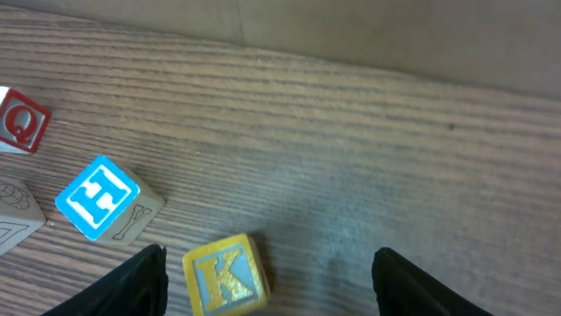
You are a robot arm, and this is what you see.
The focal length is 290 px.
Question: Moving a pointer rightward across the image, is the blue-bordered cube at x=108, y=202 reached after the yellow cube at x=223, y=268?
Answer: No

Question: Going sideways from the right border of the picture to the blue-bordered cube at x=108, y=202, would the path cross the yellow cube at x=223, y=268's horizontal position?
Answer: Yes

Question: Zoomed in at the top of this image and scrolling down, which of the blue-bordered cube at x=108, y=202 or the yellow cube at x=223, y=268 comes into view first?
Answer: The blue-bordered cube

